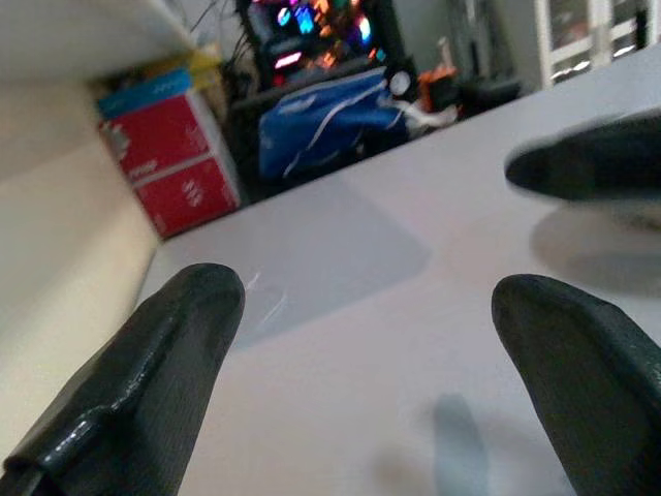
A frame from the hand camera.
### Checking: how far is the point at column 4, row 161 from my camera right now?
about 39 centimetres

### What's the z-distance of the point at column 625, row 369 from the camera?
about 6 centimetres

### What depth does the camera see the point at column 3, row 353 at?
about 29 centimetres

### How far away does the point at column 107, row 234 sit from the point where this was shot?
about 55 centimetres

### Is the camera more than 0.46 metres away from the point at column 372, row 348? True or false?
false

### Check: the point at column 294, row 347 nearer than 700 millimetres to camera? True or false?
true

